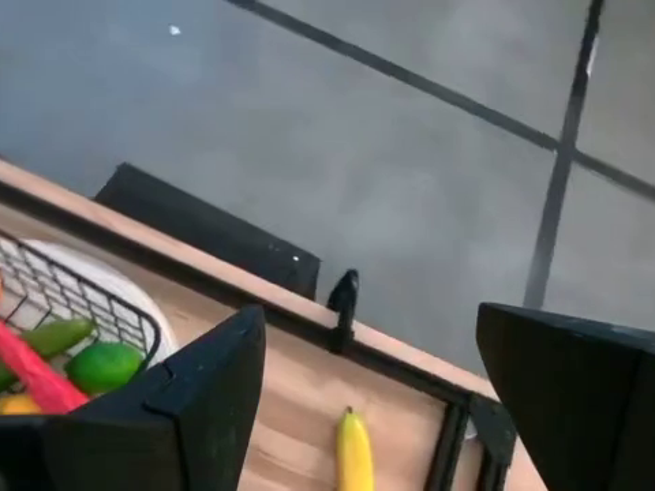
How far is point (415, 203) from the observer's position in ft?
5.461

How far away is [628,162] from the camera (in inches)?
78.34

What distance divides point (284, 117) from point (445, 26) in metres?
0.990

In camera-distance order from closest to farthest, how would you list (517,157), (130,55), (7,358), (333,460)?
(7,358), (333,460), (130,55), (517,157)

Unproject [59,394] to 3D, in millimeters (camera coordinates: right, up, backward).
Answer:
(-232, -129, -382)

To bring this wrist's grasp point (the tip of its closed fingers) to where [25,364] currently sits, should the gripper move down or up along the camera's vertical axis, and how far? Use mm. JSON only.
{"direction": "down", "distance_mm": 85}

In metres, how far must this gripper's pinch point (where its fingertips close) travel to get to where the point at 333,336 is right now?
0.392

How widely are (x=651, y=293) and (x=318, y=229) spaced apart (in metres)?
1.355

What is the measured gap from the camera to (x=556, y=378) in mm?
76

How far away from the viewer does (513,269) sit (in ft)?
5.384

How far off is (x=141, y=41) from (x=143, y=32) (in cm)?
5.1

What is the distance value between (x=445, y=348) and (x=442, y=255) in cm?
33.7

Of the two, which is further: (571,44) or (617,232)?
(571,44)

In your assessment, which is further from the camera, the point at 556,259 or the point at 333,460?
the point at 556,259

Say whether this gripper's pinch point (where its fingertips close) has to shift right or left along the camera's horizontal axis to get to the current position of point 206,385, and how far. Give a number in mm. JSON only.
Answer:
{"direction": "left", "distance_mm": 31}

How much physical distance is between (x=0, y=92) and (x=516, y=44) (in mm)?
2185

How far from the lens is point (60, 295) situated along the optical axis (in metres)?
0.468

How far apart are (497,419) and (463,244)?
1201 mm

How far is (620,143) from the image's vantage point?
2.026m

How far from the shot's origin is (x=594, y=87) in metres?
2.139

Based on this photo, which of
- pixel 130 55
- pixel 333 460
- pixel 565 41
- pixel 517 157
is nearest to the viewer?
pixel 333 460

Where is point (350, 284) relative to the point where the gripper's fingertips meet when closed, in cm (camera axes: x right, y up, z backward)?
(1.4, -2.6, -40.1)

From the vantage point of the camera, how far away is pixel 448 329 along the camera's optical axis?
1.494 meters

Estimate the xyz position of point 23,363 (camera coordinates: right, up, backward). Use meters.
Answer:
(-0.265, -0.103, -0.386)

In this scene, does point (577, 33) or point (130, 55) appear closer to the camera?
point (130, 55)

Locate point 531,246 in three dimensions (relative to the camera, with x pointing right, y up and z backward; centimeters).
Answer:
(79.1, -0.3, -170.0)

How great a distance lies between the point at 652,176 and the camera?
6.520ft
